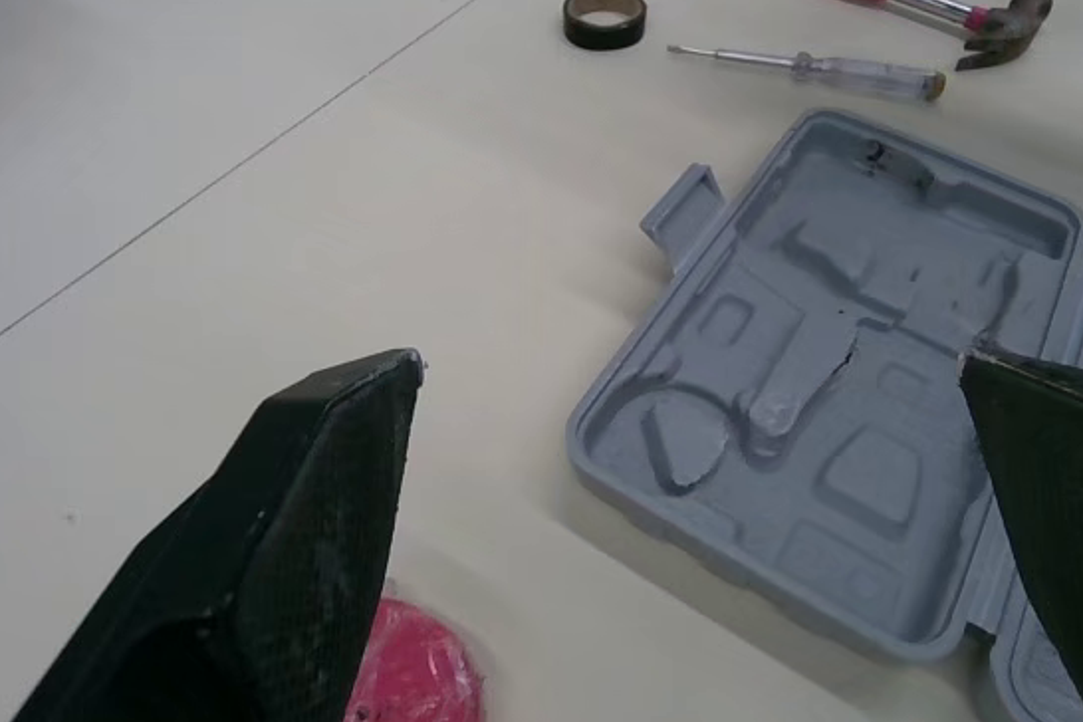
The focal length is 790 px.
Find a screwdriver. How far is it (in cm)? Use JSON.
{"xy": [889, 80], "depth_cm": 37.3}
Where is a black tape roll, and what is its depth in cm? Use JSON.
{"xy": [590, 34], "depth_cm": 39.0}
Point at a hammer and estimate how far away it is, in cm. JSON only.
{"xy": [1004, 30], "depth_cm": 38.9}
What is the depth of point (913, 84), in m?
0.371
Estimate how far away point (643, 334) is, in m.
0.260
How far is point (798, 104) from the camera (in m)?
0.372
